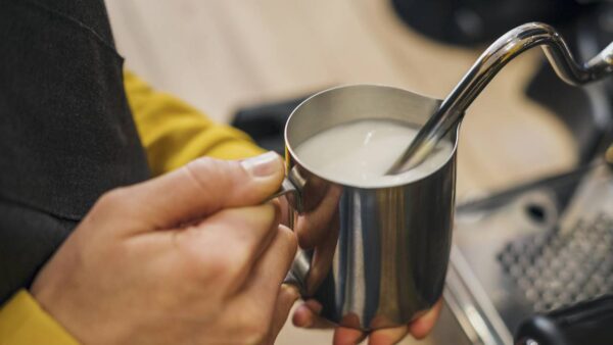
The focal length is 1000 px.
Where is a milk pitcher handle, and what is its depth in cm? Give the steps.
Pixel: (296, 207)
Opposite edges: (290, 169), (302, 295)
Span in the image = √((302 − 290)² + (295 − 169)²) = 127 px
Real span ≈ 5.4 cm
Depth = focal length × real span ÷ span in the image = 1000 × 5.4 ÷ 127 = 42.5 cm
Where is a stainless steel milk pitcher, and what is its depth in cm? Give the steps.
Pixel: (370, 224)
Opposite edges: (351, 87), (382, 326)
Span in the image = √((382 − 351)² + (326 − 87)²) = 241 px
Real span ≈ 10.5 cm
Depth = focal length × real span ÷ span in the image = 1000 × 10.5 ÷ 241 = 43.6 cm
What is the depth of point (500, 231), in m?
0.605
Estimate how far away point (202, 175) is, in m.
0.397
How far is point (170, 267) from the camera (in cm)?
38.5
